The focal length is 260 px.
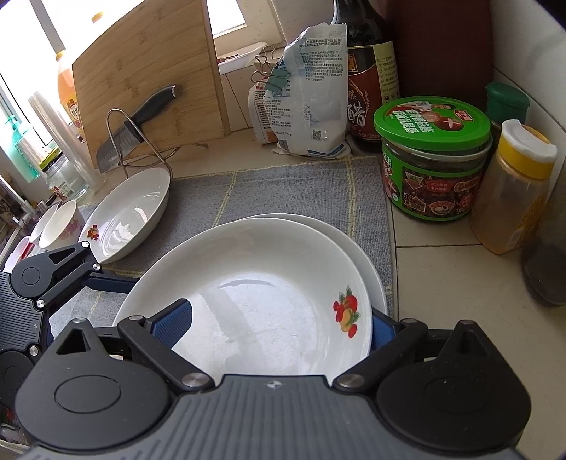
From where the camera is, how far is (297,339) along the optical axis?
5.69 inches

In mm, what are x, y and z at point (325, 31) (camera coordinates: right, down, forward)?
(48, -197, 184)

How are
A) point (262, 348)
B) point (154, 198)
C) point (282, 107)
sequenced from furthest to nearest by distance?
point (154, 198) → point (282, 107) → point (262, 348)

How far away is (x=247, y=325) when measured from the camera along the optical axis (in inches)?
6.37

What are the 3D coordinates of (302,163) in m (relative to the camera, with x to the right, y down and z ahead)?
(0.035, -0.094, 0.303)

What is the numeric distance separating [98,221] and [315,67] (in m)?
0.385

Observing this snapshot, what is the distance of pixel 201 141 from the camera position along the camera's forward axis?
32.4 cm

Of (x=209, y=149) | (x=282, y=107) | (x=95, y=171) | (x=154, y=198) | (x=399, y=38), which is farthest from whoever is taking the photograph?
(x=95, y=171)

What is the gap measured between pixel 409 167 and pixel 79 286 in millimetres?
277

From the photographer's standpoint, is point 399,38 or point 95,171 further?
point 95,171

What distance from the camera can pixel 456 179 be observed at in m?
0.157

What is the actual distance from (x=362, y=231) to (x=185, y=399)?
0.656 feet

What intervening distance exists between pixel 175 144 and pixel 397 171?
297mm

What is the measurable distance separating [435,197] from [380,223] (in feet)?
0.184

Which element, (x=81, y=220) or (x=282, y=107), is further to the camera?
(x=81, y=220)

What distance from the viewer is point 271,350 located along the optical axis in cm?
14.6

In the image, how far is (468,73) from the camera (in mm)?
168

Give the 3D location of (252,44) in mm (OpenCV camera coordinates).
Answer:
(-38, -359, 377)

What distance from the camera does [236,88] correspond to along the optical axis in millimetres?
364

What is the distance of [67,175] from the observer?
0.493 m

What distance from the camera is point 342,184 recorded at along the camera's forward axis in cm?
26.2

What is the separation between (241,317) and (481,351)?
0.139m
